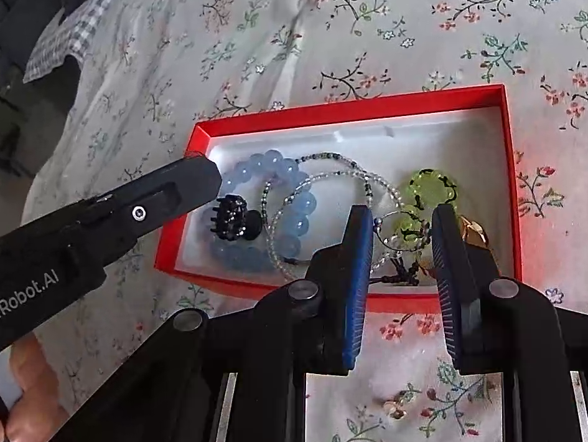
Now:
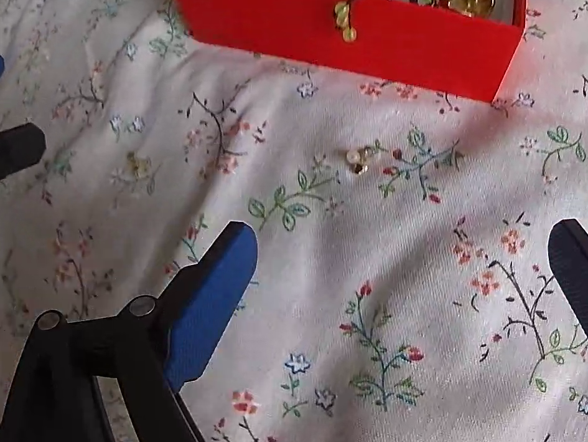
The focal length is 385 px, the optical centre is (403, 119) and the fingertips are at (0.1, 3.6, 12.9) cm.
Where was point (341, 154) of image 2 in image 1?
[379, 403]
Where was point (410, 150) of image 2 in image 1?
[442, 388]
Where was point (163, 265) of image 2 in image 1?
out of view
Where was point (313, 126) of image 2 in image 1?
[349, 380]
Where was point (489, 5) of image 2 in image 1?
[480, 239]
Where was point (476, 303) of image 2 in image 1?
out of view
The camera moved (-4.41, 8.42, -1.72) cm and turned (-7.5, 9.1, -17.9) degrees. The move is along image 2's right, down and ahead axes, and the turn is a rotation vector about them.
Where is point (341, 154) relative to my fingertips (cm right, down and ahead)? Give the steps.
In image 1: (379, 403)
Lens distortion: too large to triangulate
Depth ≈ 17.1 cm
Right of the camera = (x − centre x) × depth / focal length = (341 − 403) × 17.1 / 385 = -2.8 cm
Down from the camera = (y − centre y) × depth / focal length = (154 − 119) × 17.1 / 385 = 1.6 cm
Offset = (right, down, depth) − fingertips = (-2.8, 1.6, 17.1) − (0.1, 3.6, 12.9) = (-2.9, -2.0, 4.2) cm
Is that point where the fingertips would close? no
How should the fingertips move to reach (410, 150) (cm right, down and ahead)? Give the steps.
In image 1: (442, 388)
Lens distortion: too large to triangulate
Depth ≈ 17.4 cm
Right of the camera = (x − centre x) × depth / focal length = (410 − 403) × 17.4 / 385 = 0.3 cm
Down from the camera = (y − centre y) × depth / focal length = (150 − 119) × 17.4 / 385 = 1.4 cm
Offset = (right, down, depth) − fingertips = (0.3, 1.4, 17.4) − (0.1, 3.6, 12.9) = (0.2, -2.2, 4.5) cm
Is that point where the fingertips would close? no
